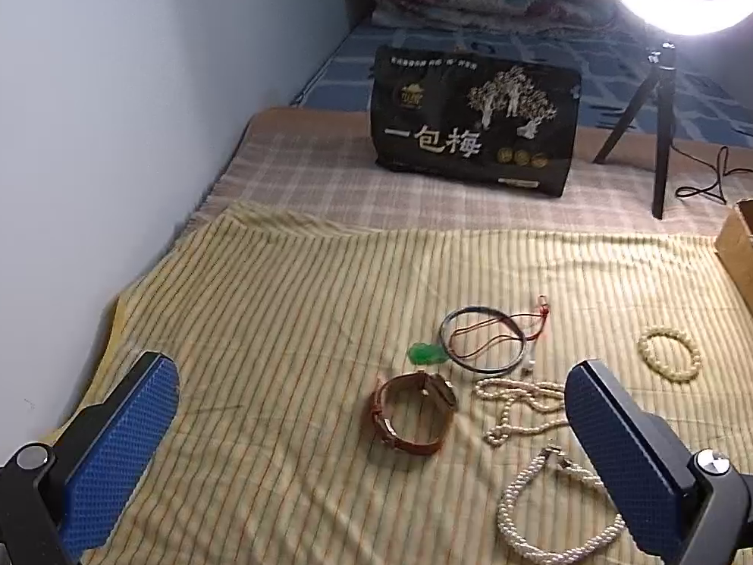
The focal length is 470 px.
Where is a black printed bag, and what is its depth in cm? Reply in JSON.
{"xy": [476, 128], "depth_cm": 50.7}
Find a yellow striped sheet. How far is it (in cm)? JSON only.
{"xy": [290, 507], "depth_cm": 25.7}
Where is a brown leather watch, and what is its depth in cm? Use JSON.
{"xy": [412, 416], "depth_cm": 31.0}
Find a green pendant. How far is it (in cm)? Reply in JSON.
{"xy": [425, 353], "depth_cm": 35.0}
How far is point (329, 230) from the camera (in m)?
0.47
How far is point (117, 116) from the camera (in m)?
0.37
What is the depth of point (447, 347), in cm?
35.1
